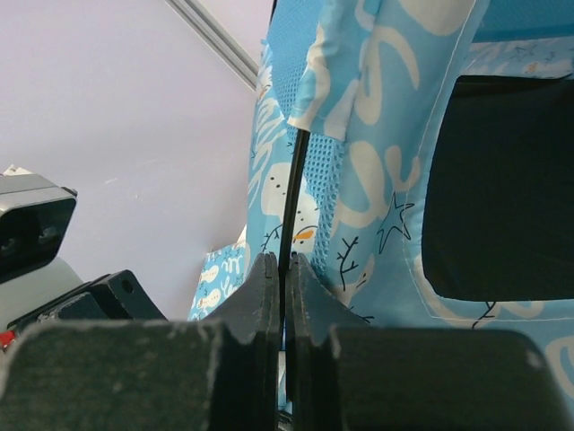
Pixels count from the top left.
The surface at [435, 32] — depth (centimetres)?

Somewhere near 13.1 centimetres.

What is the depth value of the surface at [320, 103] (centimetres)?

12.0 centimetres, roughly.

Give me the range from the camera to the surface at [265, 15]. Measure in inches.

Roughly 22.1 inches from the viewpoint.

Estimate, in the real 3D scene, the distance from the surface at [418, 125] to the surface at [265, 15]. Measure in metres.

Best guess: 0.514 metres.

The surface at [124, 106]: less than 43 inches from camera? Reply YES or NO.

YES.

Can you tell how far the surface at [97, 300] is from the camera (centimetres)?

15.1 centimetres from the camera.

